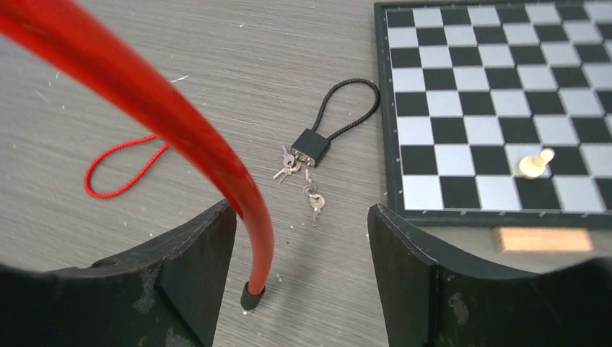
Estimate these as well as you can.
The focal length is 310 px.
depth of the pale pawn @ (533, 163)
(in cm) Close to 29.6cm.
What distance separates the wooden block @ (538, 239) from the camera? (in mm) Its depth is about 282mm.
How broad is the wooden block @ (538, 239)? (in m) I'd say 0.021m.
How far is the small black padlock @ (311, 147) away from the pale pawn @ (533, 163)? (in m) Somewhere around 0.217m.
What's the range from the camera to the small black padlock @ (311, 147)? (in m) Close to 0.339m.
